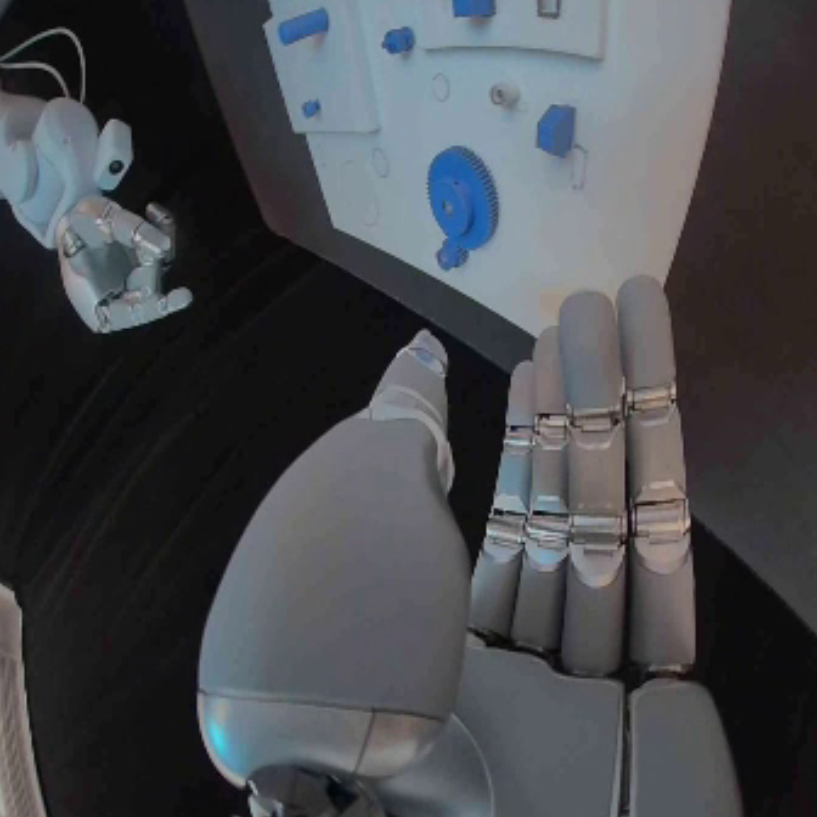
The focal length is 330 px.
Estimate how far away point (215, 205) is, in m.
0.79
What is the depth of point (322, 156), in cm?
30.1
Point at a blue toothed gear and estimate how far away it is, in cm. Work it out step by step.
Location: (460, 190)
Edges: (455, 146), (471, 249)
Apparent size = sqrt((471 - 455)**2 + (249 - 146)**2) = 104 px
Actual size ~ 6.1 cm
Depth = focal length * actual size / apparent size = 330 * 6.1 / 104 = 19.4 cm
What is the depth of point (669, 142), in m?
0.10
